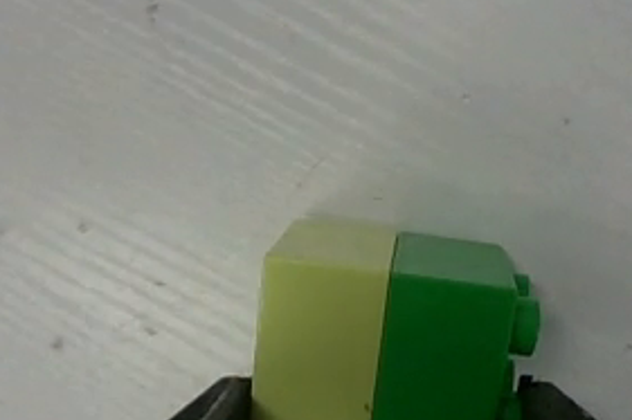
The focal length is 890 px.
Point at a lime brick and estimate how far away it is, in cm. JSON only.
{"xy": [329, 268], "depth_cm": 13.1}
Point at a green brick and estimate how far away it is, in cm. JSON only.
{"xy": [464, 311], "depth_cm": 13.1}
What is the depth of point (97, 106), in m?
0.163
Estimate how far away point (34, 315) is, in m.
0.174
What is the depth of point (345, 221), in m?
0.161
